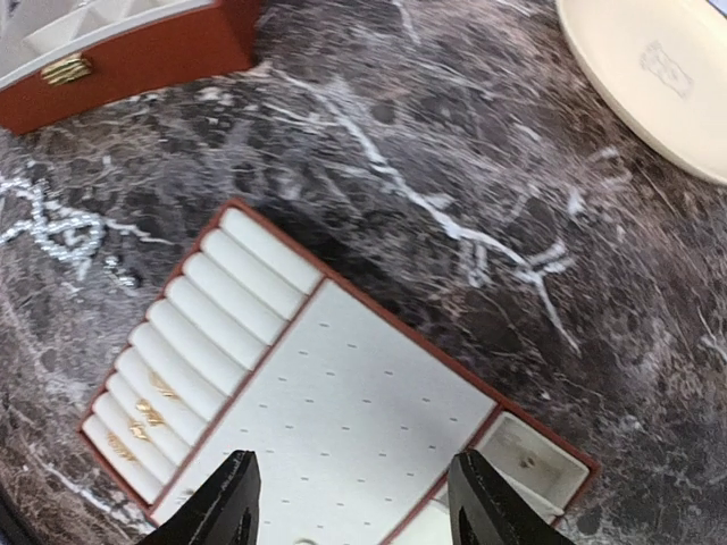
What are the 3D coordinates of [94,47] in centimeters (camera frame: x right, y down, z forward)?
(-15.5, -13.5, 17.0)

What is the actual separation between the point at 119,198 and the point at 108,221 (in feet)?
0.054

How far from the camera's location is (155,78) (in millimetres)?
212

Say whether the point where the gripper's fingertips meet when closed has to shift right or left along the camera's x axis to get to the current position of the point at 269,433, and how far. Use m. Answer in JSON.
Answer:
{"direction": "left", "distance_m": 0.035}

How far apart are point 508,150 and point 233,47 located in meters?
0.167

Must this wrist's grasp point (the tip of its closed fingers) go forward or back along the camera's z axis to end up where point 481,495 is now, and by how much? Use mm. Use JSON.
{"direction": "back", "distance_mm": 21}

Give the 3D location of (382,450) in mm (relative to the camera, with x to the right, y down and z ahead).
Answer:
(12, 72, 147)

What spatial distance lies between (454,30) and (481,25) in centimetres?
1.9

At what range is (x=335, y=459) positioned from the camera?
0.485 feet

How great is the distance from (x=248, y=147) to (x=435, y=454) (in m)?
0.182

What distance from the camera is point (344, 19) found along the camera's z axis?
218 mm

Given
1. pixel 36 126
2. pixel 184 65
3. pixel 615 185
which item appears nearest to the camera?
pixel 615 185

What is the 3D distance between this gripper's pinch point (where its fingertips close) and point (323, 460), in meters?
0.062

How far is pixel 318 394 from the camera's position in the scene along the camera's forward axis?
0.504 feet

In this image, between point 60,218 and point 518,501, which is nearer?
point 518,501

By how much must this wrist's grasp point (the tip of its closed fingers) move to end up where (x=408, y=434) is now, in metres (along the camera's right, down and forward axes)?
(0.022, 0.013, 0.054)

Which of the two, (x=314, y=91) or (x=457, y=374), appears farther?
(x=314, y=91)

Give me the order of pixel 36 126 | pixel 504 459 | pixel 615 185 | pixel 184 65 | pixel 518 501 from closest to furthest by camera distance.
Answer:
pixel 518 501
pixel 504 459
pixel 615 185
pixel 184 65
pixel 36 126

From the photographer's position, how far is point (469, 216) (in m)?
0.185

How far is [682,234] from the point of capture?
0.170 metres

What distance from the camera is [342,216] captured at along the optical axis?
191 mm

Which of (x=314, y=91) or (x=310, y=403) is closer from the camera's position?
(x=310, y=403)

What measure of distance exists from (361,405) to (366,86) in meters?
0.169

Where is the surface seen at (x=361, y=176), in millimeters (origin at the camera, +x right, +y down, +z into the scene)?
(4, -49, 195)

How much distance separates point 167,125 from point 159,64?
0.134 feet

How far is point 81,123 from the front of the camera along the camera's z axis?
0.746ft

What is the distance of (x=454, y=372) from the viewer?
15.0cm
